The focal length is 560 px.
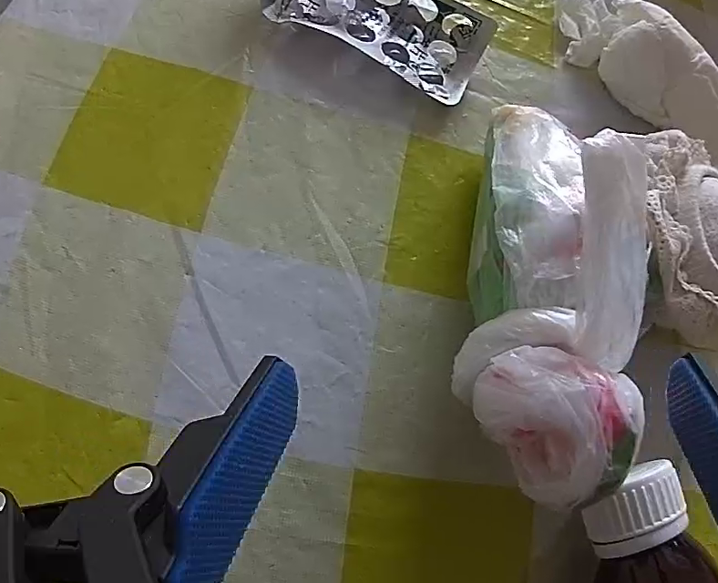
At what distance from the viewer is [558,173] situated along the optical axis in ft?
0.459

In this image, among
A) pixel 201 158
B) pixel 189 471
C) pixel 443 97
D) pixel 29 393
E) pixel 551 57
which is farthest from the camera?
pixel 551 57

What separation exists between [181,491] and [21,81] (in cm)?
15.7

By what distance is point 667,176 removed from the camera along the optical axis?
0.163 meters

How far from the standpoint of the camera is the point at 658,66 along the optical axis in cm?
19.4

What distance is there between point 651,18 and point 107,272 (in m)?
0.226

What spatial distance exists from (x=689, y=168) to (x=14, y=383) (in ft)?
0.746

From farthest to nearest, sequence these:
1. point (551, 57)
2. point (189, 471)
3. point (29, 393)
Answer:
point (551, 57) > point (29, 393) > point (189, 471)

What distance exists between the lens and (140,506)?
0.077 metres

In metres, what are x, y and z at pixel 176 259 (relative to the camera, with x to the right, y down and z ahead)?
(-0.054, -0.008, 0.160)

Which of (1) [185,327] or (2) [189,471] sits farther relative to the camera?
(1) [185,327]

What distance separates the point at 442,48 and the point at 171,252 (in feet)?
0.415

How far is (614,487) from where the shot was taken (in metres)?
0.115

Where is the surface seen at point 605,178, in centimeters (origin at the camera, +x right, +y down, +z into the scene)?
(5.5, -2.5, 11.5)

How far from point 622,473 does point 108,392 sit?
133 mm

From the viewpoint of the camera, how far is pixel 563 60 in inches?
8.67

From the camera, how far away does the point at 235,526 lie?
91 millimetres

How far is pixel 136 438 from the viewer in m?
0.143

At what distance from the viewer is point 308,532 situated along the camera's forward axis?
0.476ft

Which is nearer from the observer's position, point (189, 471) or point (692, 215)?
point (189, 471)

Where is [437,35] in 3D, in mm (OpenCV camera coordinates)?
(28, -98, 198)

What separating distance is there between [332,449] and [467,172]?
4.11 inches

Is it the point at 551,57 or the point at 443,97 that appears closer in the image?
the point at 443,97
